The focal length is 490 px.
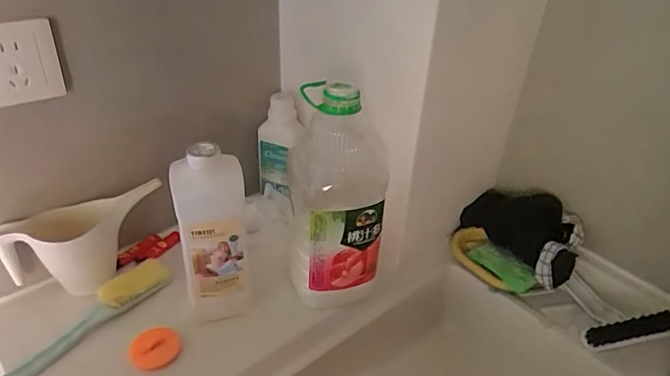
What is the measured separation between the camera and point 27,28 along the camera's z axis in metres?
0.496

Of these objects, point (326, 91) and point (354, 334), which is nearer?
point (326, 91)

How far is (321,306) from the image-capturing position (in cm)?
63.3

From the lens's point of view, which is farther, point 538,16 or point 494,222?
point 494,222

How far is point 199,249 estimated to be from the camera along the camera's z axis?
0.548 metres

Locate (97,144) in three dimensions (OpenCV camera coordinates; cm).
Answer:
(-29.6, -5.4, 60.5)

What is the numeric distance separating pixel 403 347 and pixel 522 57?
1.459 feet

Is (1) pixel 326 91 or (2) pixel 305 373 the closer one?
(1) pixel 326 91

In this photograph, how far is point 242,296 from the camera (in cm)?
60.4

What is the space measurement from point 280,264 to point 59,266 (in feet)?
0.916

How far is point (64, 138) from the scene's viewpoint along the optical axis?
0.587 metres

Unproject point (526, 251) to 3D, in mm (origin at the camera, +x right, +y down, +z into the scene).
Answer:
(289, 95, 732)

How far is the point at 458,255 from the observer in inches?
28.87

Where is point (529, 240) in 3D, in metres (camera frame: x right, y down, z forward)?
(0.292, 0.080, 0.728)

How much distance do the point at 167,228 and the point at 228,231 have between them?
0.233 m

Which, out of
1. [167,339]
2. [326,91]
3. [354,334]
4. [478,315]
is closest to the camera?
[326,91]

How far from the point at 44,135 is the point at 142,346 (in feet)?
0.903

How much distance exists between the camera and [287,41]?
0.631 meters

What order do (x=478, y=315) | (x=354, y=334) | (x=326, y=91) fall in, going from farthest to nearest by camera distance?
(x=478, y=315)
(x=354, y=334)
(x=326, y=91)

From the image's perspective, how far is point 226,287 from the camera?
591mm

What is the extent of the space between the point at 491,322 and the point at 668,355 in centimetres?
21.7

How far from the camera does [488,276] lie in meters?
0.696

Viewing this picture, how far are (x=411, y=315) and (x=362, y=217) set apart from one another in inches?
9.02
